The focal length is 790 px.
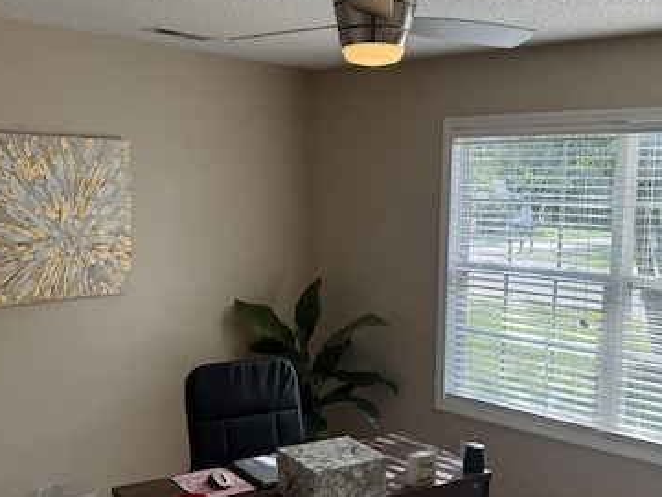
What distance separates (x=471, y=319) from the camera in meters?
4.09

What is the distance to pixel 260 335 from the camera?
4.47m

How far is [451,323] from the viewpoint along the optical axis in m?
4.15

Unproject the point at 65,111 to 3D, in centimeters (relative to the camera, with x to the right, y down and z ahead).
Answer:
(-122, -63, 362)

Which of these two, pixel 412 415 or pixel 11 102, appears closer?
pixel 11 102

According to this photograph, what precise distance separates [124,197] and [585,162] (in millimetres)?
2181

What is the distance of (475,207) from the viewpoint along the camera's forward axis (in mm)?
4057

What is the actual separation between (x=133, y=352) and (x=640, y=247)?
8.09 feet

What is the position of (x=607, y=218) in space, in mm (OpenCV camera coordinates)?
(1256, -137, 3594)

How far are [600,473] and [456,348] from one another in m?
0.93

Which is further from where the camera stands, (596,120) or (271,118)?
(271,118)

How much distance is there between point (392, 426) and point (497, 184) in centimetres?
148

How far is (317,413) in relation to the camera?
14.2ft

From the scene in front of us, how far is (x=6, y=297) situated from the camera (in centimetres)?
343

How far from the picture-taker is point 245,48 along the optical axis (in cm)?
399

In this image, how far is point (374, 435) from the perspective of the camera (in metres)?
4.49

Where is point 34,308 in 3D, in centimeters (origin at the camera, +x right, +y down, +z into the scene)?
(-135, 27, 357)

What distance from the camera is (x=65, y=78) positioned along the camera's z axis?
142 inches

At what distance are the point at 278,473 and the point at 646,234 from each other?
1.99 m

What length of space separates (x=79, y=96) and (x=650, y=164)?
8.45ft
